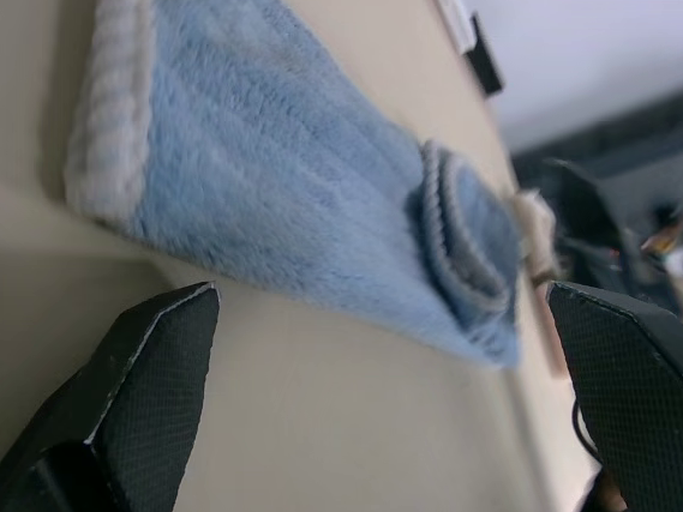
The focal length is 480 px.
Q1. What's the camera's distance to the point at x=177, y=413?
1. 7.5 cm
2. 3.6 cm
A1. 1

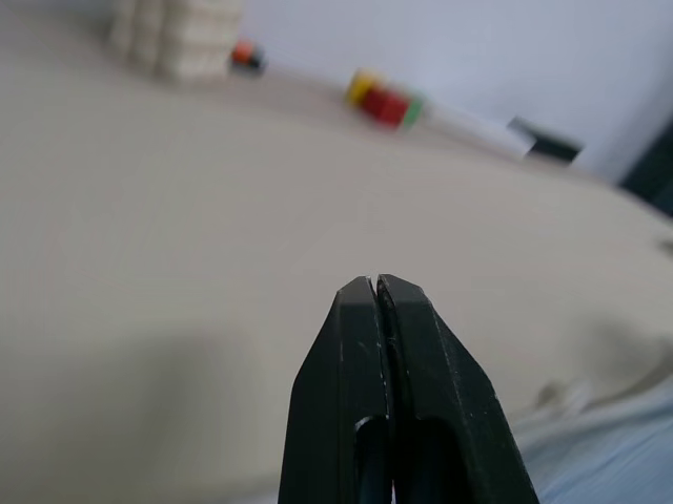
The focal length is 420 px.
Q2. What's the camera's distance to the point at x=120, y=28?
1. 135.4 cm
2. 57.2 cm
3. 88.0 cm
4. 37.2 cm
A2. 4

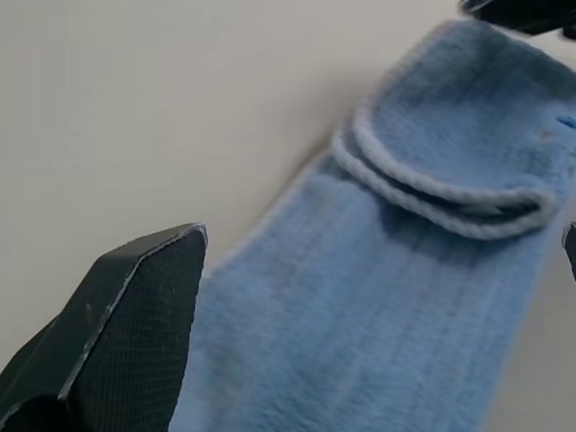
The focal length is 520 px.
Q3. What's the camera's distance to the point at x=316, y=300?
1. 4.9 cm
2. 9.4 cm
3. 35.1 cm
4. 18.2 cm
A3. 4

